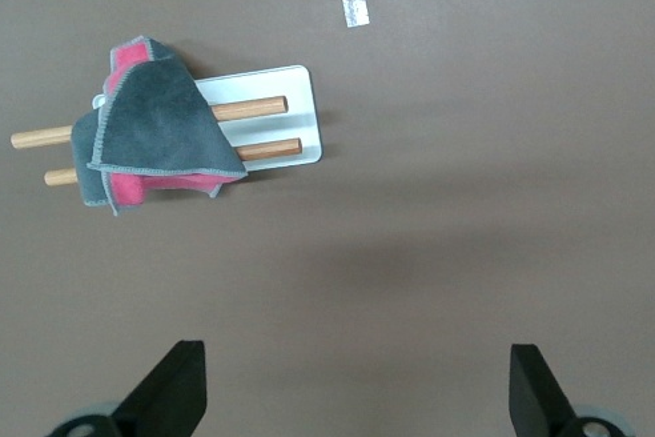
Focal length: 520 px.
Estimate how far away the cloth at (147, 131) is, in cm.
43.2
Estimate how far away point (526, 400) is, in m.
0.131
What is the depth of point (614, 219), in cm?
56.8
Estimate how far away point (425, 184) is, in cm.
56.8
